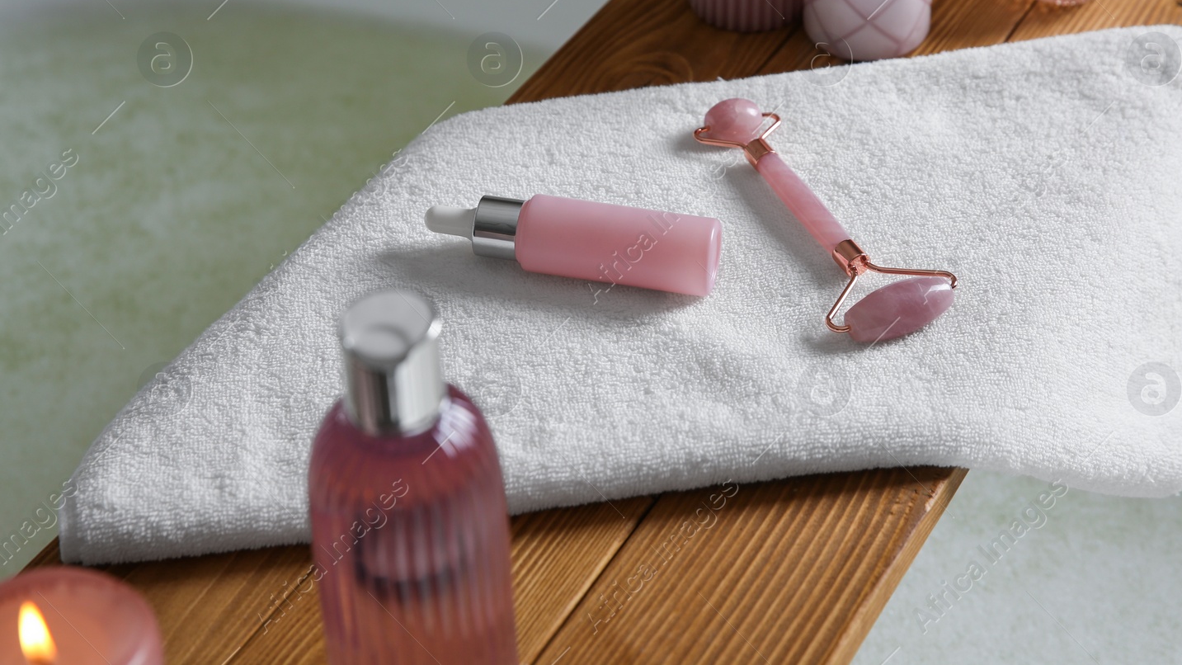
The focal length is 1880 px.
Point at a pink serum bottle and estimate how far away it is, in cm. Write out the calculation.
Position in the image: (591, 242)
Opposite edges: (426, 218), (717, 257)
Size in the image = sqrt((717 - 426)^2 + (257 - 218)^2) = 294 px
Real size: about 11.8 cm
Distance = focal length * real size / size in the image = 1880 * 11.8 / 294 = 75.5 cm
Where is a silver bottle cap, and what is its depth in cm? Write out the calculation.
Position in the image: (393, 363)
Opposite edges: (387, 290), (396, 434)
Size in the image = sqrt((396 - 387)^2 + (434 - 290)^2) = 144 px
Real size: about 4.4 cm
Distance = focal length * real size / size in the image = 1880 * 4.4 / 144 = 57.4 cm
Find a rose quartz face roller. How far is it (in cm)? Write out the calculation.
Position in the image: (831, 233)
Opposite edges: (714, 107), (917, 328)
Size in the image = sqrt((917 - 714)^2 + (328 - 107)^2) = 300 px
Real size: about 12.3 cm
Distance = focal length * real size / size in the image = 1880 * 12.3 / 300 = 77.1 cm
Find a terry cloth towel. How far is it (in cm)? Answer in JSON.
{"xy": [750, 351], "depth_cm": 74.1}
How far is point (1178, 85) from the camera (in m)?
0.861
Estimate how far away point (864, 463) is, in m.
0.720
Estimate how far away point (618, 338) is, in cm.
74.6
